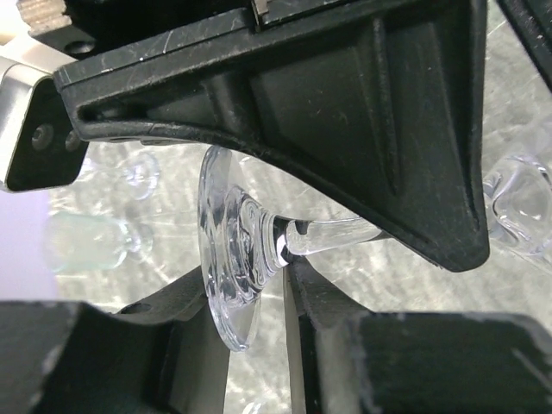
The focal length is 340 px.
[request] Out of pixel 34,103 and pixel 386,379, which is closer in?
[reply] pixel 386,379
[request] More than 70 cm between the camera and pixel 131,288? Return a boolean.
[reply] False
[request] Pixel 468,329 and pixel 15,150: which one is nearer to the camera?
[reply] pixel 468,329
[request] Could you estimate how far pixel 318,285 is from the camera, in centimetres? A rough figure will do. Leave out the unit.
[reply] 10
